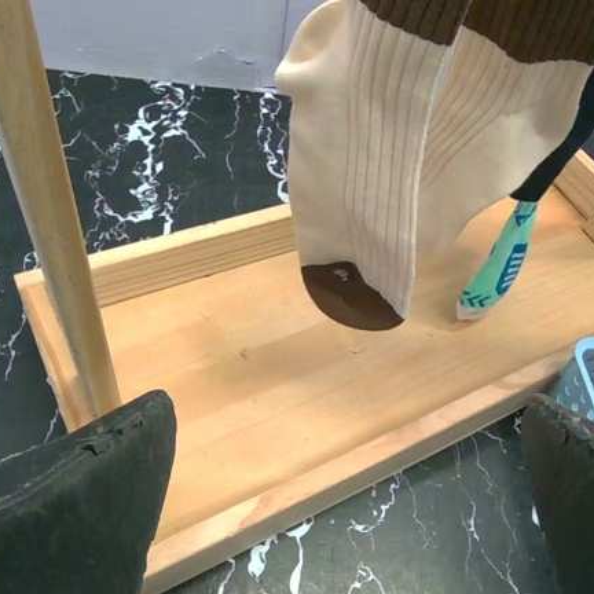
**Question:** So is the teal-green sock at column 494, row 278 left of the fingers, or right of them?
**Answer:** That's right.

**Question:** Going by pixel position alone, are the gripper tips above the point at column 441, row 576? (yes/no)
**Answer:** Yes.

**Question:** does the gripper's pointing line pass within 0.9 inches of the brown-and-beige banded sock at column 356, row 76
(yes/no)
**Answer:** Yes

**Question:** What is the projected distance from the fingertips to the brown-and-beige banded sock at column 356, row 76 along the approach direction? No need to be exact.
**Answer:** Around 6 inches to go.

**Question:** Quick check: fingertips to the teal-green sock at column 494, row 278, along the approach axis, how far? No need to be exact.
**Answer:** 11 inches in the pointing direction.

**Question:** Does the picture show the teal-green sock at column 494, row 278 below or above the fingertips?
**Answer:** In the picture, the teal-green sock at column 494, row 278 is above the fingertips.

